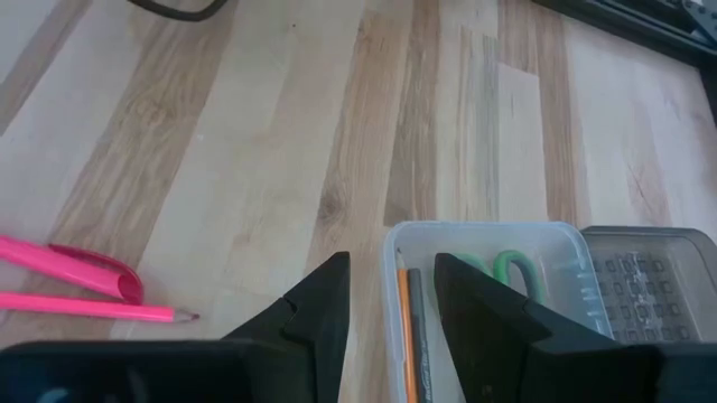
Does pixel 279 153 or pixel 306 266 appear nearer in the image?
pixel 306 266

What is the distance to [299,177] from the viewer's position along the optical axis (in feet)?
0.775

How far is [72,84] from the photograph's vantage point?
0.218 meters

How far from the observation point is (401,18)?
318mm

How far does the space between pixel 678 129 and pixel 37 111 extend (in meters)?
0.540

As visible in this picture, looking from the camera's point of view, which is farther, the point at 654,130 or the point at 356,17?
the point at 654,130

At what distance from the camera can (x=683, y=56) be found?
16.47 inches

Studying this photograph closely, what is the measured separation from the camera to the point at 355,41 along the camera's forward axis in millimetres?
294

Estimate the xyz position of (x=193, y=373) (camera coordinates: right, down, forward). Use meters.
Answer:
(-0.017, 0.017, 0.036)

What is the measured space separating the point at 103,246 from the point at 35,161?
0.204ft

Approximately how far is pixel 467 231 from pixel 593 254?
0.411 ft

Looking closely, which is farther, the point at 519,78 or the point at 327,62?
the point at 519,78

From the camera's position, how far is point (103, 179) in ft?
0.665

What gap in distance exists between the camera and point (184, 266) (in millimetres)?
198

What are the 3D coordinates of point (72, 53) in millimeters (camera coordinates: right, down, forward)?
(-180, -95, 225)

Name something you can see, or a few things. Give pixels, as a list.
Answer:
- orange pencil (406, 322)

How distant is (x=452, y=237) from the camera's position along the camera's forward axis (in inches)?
8.82

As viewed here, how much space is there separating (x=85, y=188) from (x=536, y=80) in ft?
1.188
